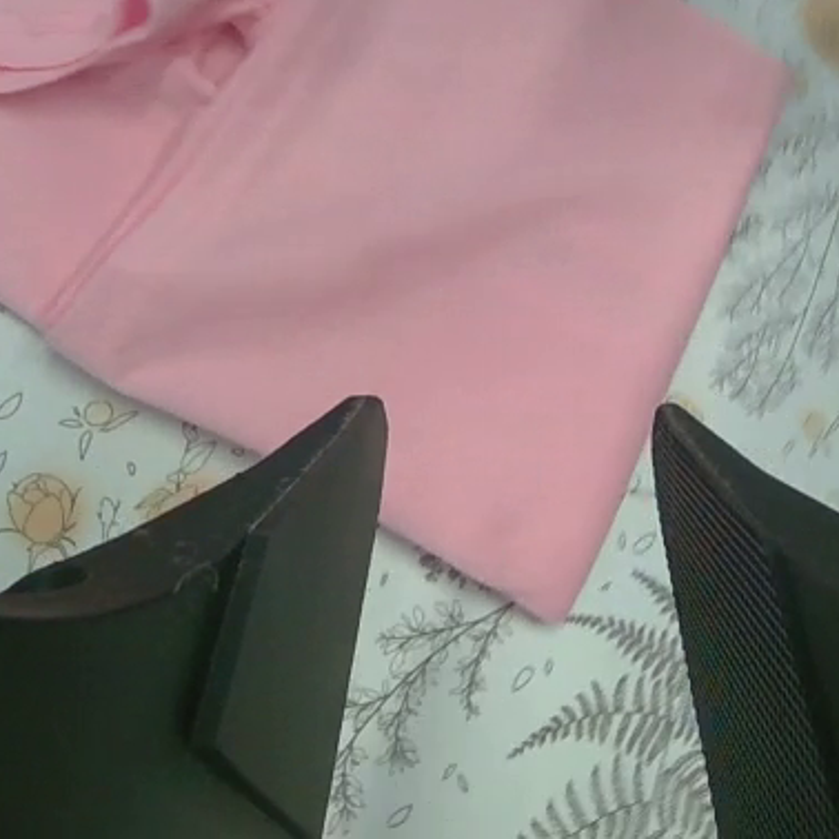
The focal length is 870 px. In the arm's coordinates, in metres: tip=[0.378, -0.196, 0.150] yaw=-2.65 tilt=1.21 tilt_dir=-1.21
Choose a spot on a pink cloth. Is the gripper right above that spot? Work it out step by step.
Pink cloth: at (298, 123)
Where the gripper would land: (369, 494)
Offset right in the picture ≈ -0.032 m
Offset up in the picture ≈ 0.120 m
Picture right, in the arm's axes = (cos(yaw), sin(yaw)) = (cos(-2.65), sin(-2.65)) = (-0.882, -0.472)
Picture up, in the arm's axes = (-sin(yaw), cos(yaw)) = (0.472, -0.882)
Move = offset right × picture right + offset up × picture up = -0.032 × (-0.882, -0.472) + 0.120 × (0.472, -0.882) = (0.085, -0.091) m
Target = tip + move = (0.378, -0.196) + (0.085, -0.091) = (0.463, -0.287) m
Length of the move = √(0.085² + (-0.091)²) = 0.125 m
Lined up (within 0.02 m)? 0.125 ≥ 0.02, so no
